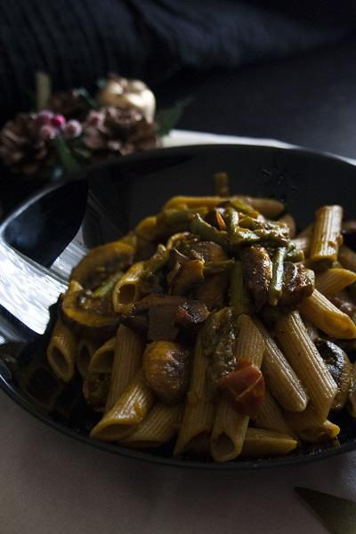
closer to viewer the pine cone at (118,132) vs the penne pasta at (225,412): The penne pasta.
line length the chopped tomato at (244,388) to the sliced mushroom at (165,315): 4.0cm.
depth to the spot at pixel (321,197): 43.7cm.
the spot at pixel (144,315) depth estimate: 36.3cm.
